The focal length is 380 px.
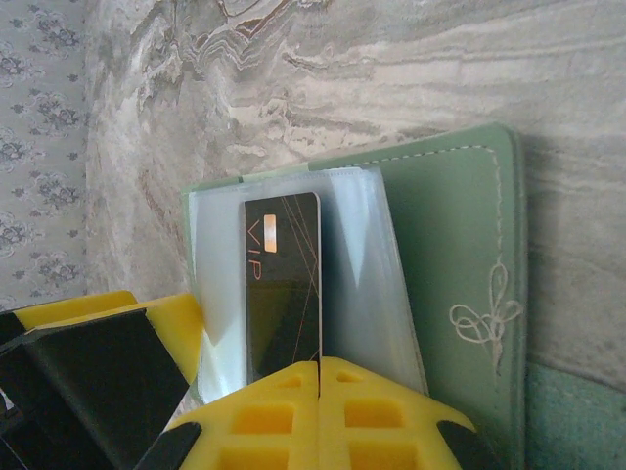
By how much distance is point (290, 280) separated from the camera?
4.07 inches

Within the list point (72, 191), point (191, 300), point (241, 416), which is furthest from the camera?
point (72, 191)

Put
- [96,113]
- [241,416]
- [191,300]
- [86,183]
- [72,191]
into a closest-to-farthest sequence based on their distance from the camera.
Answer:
[241,416] → [191,300] → [96,113] → [86,183] → [72,191]

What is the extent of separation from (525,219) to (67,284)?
25.24 inches

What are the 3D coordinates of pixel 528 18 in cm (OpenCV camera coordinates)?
(3.8, -3.8, 6.6)

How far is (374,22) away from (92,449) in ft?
0.518

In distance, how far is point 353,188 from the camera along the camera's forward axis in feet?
0.292

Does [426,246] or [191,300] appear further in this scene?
[191,300]

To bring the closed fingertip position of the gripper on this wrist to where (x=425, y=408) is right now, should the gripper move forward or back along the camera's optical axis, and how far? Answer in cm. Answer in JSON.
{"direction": "back", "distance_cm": 2.6}

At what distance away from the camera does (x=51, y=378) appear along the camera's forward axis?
0.395 feet

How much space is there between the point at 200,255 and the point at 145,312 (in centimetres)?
3.5

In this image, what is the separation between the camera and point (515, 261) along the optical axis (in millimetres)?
65

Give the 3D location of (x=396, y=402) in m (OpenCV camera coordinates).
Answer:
(0.015, 0.031, 0.071)

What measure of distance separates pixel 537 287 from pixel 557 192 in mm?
16

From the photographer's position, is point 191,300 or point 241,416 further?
point 191,300

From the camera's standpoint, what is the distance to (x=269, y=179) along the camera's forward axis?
0.395 feet

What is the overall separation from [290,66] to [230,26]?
56 mm

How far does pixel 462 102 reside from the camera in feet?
0.251

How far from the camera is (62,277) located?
21.87 inches

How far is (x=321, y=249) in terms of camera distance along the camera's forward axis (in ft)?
0.324

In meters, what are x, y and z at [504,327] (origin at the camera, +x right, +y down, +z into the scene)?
(0.033, 0.016, 0.067)

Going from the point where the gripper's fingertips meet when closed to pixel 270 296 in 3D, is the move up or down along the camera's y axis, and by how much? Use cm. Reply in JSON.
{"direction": "up", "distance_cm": 1.8}

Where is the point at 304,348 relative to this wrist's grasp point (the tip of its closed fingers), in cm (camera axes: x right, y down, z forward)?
(-0.4, -0.6, 0.5)

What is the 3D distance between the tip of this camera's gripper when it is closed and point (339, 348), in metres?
0.009

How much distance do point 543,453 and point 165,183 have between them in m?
0.226

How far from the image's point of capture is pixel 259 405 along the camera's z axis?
7.1cm

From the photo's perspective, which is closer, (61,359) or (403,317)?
(403,317)
